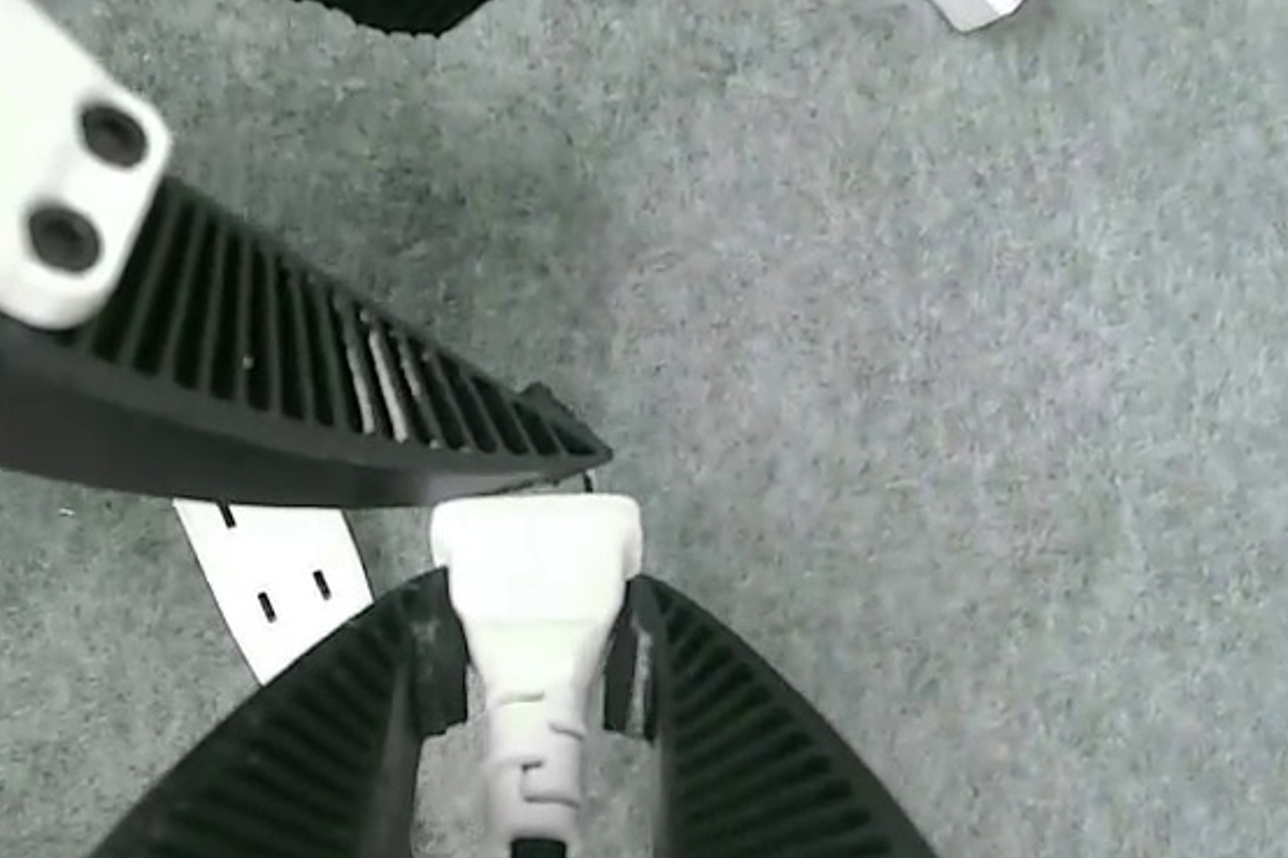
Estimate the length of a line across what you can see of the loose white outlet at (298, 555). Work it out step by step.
Actual span ≈ 2.9 cm
Opposite edges: (214, 594), (350, 532)
Span in pixels = sqrt((350 - 214)^2 + (594 - 532)^2) = 149 px
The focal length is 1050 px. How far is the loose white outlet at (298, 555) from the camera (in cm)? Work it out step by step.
Distance from the camera = focal length * actual span / span in pixels = 1050 * 2.9 / 149 = 20.4 cm
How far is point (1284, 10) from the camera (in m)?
0.32
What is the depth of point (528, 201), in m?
0.24
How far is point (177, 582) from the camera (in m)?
0.23
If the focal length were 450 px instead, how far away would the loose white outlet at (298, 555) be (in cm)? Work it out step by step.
Distance from the camera = focal length * actual span / span in pixels = 450 * 2.9 / 149 = 8.8 cm
